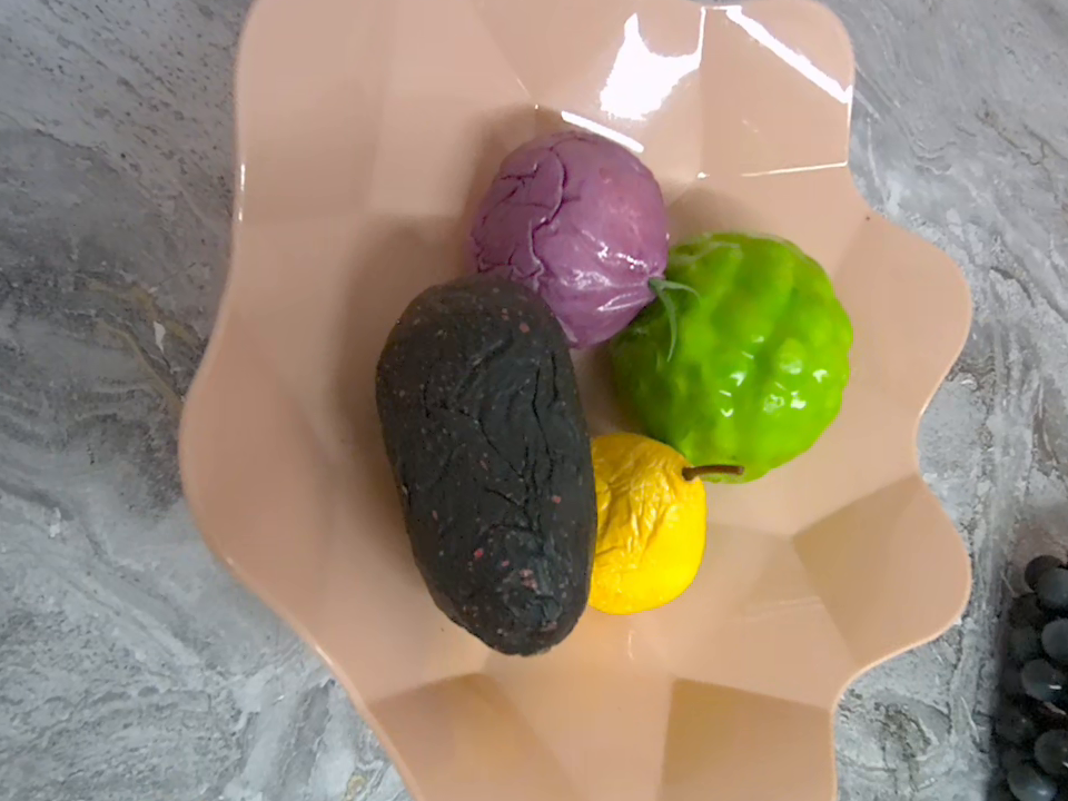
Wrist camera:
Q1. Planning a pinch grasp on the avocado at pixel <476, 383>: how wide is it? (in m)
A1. About 0.047 meters.

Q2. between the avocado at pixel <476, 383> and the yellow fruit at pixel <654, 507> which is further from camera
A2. The yellow fruit.

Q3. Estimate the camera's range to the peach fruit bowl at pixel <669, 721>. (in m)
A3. About 0.229 meters.

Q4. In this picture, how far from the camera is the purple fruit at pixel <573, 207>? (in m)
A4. About 0.201 meters.

